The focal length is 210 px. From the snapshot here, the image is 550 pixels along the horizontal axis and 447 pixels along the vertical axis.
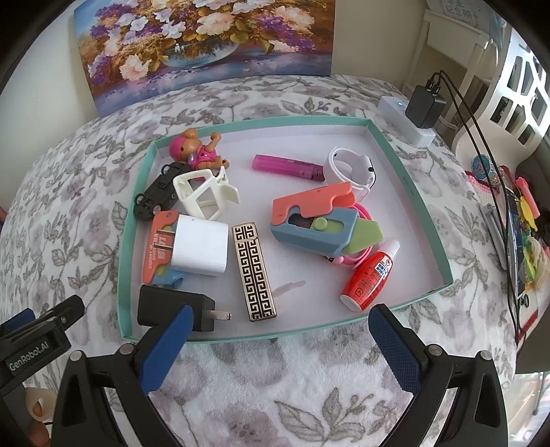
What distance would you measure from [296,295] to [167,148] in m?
0.237

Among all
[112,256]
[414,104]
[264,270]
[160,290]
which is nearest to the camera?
[160,290]

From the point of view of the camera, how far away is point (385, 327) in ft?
0.276

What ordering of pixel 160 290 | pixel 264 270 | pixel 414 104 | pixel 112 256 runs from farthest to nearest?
pixel 414 104, pixel 112 256, pixel 264 270, pixel 160 290

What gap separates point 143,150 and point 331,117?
27.3cm

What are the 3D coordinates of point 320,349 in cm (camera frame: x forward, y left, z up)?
(15.2, -3.3, -8.6)

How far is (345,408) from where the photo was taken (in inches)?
5.05

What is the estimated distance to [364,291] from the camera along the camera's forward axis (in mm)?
150

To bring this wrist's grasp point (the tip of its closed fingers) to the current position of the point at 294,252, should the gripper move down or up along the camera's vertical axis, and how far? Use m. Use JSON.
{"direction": "up", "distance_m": 0.027}

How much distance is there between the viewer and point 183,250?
14.0 centimetres

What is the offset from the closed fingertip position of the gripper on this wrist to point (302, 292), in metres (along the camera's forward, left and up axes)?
(0.041, -0.019, -0.005)

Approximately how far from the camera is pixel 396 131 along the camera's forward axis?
0.902ft

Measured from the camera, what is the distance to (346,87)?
337 millimetres

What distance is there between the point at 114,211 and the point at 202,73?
35.0cm

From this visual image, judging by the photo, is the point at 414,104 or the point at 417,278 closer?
the point at 417,278

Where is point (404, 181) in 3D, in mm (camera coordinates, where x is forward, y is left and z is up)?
(200, -141, 69)

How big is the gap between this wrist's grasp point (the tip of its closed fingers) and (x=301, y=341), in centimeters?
5.3

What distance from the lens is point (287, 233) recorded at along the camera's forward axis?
16.5cm

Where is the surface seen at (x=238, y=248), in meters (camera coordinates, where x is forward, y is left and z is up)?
(0.168, 0.032, -0.005)

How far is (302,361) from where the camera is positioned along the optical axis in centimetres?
14.8

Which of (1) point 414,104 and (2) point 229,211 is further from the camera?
(1) point 414,104

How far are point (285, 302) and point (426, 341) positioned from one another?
0.144 metres

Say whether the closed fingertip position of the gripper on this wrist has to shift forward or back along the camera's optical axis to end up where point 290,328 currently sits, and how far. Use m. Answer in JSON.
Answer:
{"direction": "forward", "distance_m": 0.029}

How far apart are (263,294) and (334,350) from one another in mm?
74

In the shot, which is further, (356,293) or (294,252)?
(294,252)

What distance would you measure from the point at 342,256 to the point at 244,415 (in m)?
0.156

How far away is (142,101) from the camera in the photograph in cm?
33.6
